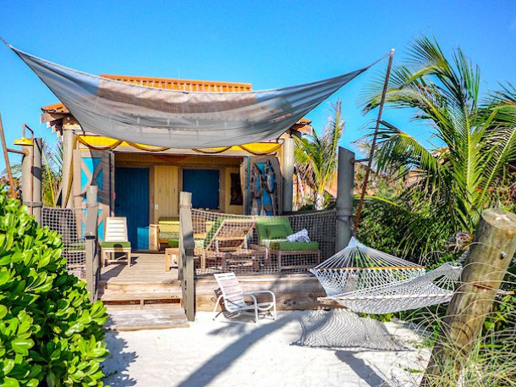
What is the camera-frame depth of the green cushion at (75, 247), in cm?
591.0
